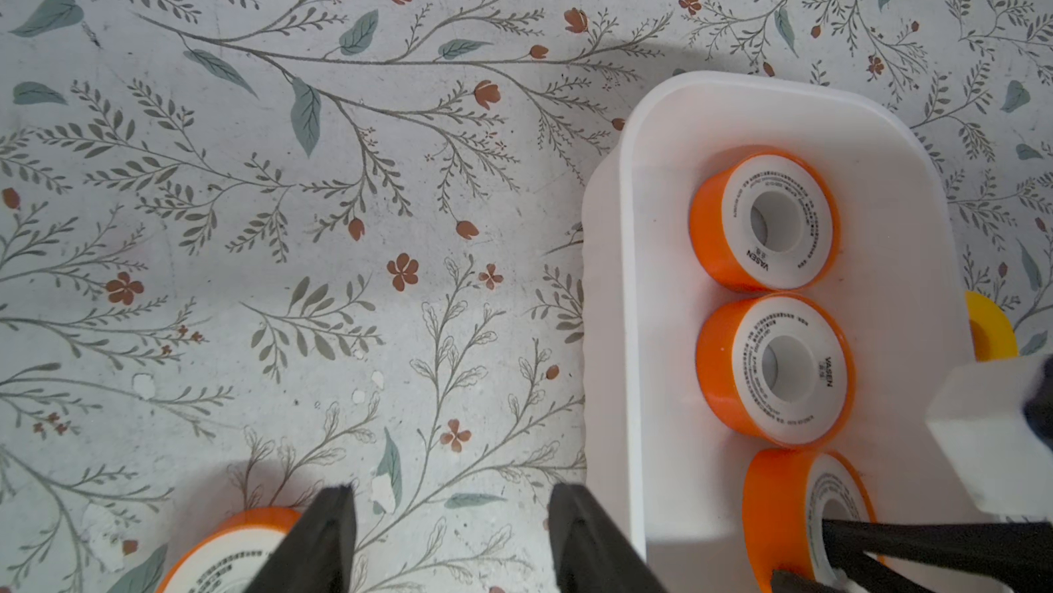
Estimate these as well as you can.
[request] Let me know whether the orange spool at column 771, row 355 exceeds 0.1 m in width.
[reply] No
